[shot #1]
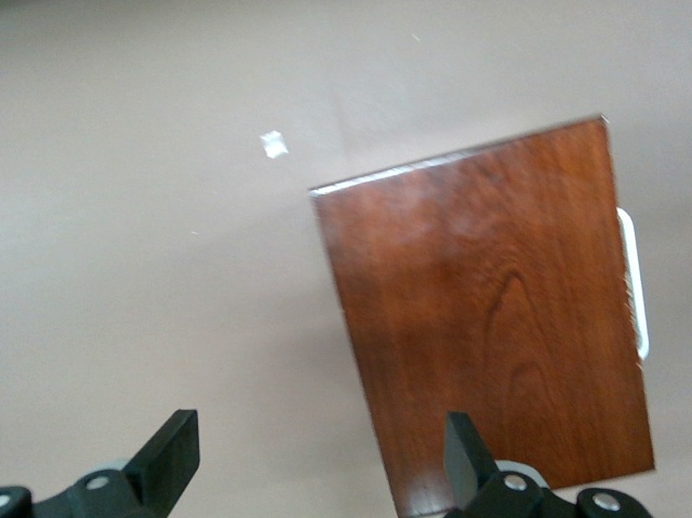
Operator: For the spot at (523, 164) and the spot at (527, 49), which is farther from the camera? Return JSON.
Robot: {"estimate": "spot at (527, 49)"}
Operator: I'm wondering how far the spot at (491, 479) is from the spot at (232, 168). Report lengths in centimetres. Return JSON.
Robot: {"estimate_cm": 53.3}
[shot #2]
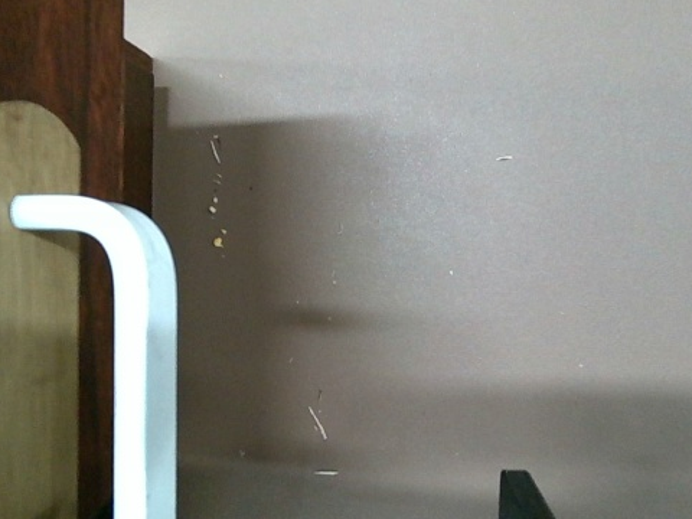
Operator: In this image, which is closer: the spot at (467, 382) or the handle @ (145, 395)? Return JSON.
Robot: {"estimate": "handle @ (145, 395)"}
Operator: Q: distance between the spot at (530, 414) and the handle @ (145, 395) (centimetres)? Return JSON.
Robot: {"estimate_cm": 18.0}
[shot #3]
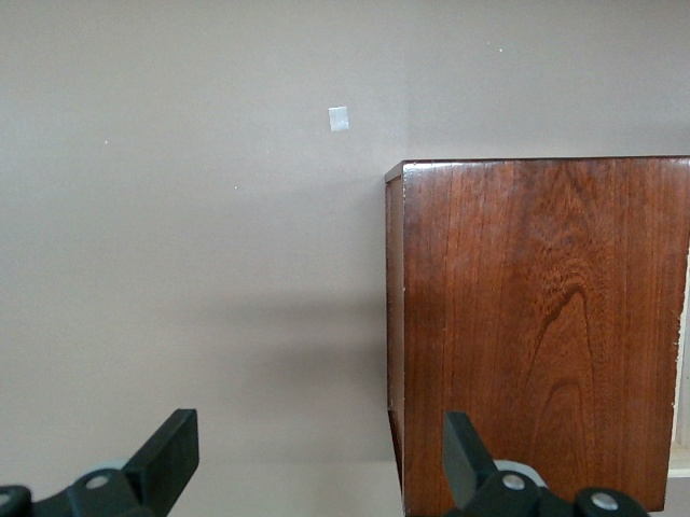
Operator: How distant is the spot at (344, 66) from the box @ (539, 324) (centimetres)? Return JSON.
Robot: {"estimate_cm": 39.6}
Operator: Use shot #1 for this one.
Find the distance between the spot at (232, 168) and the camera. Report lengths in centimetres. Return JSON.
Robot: {"estimate_cm": 56.8}
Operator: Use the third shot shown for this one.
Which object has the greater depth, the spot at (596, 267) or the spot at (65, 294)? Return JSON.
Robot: {"estimate": "spot at (65, 294)"}
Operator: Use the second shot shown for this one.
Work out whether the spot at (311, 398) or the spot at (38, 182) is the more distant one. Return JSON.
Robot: {"estimate": "spot at (311, 398)"}
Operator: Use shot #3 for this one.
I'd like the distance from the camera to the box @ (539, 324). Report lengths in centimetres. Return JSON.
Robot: {"estimate_cm": 37.7}
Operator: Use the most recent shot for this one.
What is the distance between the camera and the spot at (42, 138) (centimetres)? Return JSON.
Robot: {"estimate_cm": 55.4}
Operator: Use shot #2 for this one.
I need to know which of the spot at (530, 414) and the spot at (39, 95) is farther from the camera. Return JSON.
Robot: {"estimate": "spot at (530, 414)"}
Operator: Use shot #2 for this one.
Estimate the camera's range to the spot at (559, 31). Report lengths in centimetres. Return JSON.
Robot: {"estimate_cm": 23.8}
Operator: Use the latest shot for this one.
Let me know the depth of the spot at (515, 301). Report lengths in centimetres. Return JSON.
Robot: {"estimate_cm": 37.4}
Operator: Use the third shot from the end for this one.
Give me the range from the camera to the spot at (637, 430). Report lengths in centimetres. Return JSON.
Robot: {"estimate_cm": 39.2}
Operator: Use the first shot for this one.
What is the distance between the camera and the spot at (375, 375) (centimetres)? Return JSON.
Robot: {"estimate_cm": 39.2}
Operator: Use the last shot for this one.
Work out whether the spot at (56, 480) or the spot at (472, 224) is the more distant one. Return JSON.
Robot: {"estimate": "spot at (56, 480)"}
